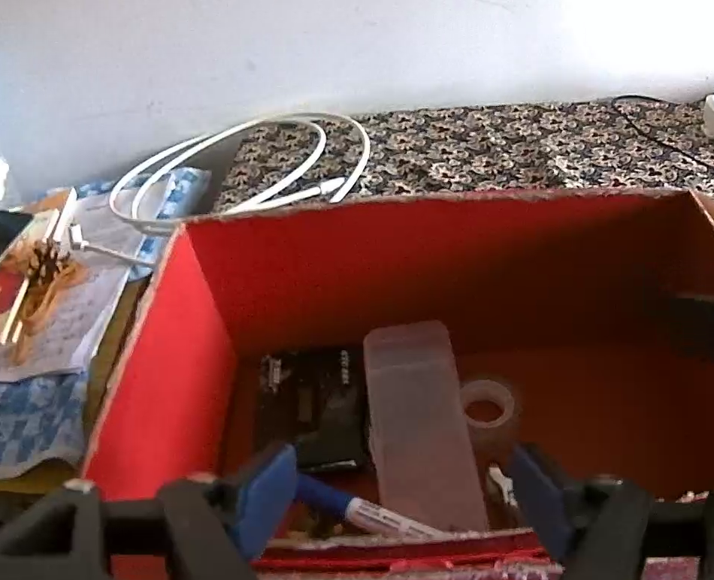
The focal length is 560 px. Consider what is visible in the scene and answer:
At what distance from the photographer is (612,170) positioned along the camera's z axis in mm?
503

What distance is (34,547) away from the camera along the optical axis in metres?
0.075

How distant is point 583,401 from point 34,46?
2.381ft

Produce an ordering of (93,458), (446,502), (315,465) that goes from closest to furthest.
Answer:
1. (93,458)
2. (446,502)
3. (315,465)

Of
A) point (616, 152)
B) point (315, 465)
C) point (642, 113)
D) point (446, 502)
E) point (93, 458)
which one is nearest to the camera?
point (93, 458)

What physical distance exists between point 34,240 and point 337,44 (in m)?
0.400

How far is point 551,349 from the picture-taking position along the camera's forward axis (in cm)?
34.4

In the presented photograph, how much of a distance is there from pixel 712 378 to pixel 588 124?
0.405 meters

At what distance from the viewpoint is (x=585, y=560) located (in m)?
0.067

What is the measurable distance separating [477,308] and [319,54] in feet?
1.364

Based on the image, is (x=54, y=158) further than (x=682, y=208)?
Yes

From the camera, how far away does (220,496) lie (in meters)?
0.102

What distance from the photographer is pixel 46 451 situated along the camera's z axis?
1.188 ft

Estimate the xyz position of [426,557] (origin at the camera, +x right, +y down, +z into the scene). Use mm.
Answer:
(19, 79, 151)

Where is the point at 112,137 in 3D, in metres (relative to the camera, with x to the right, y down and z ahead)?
(-0.327, -0.203, 0.675)

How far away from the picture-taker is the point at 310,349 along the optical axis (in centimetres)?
35.6

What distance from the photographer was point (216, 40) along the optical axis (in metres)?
0.596

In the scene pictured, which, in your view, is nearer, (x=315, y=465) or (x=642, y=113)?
(x=315, y=465)

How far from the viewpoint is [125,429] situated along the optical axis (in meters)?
0.218

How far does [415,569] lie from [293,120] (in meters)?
0.574

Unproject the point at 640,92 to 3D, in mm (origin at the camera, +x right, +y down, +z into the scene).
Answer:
(349, -255, 608)

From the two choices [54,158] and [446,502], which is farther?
[54,158]

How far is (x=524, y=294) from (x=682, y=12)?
0.491 meters
